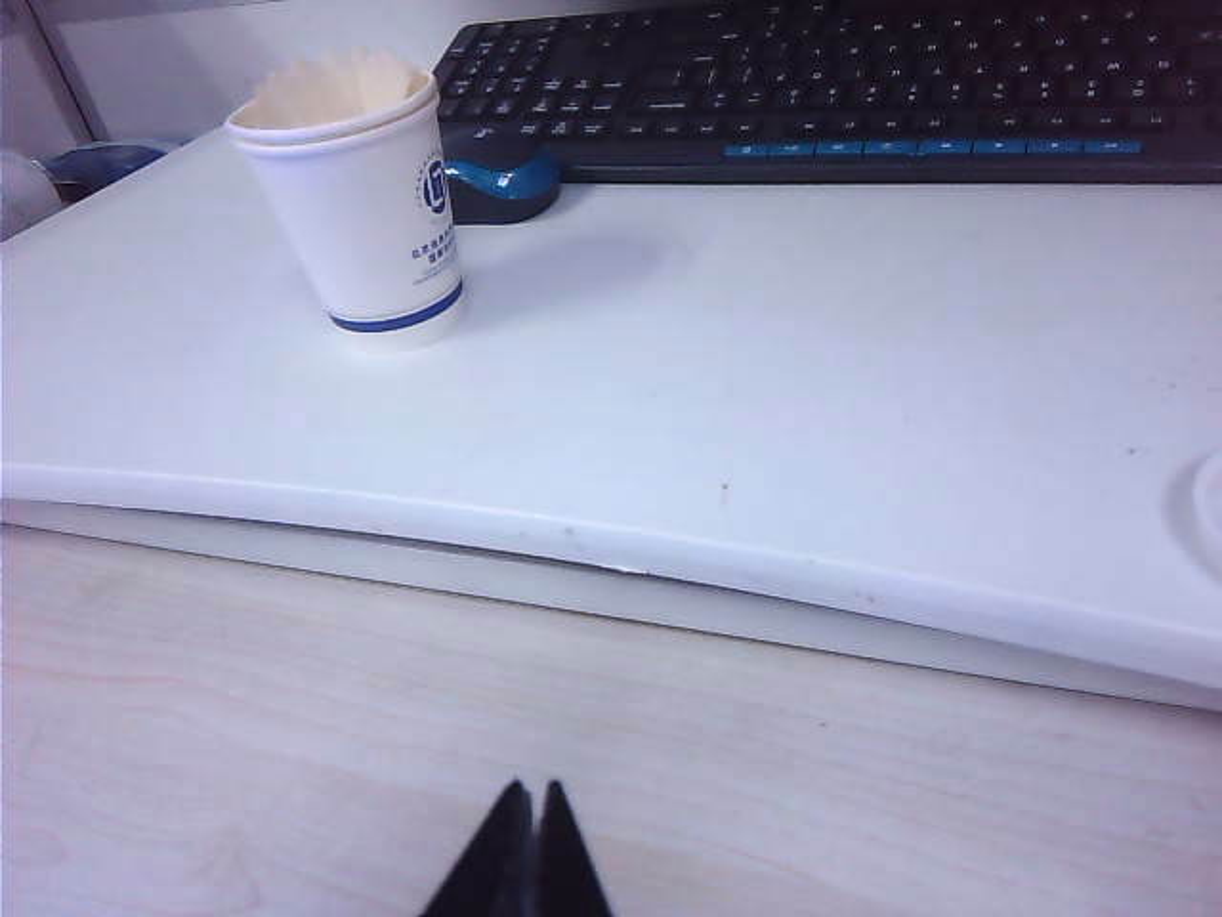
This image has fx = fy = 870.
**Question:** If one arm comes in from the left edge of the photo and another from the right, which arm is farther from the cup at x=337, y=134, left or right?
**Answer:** Right

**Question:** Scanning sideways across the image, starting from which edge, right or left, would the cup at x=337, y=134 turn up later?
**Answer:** Right

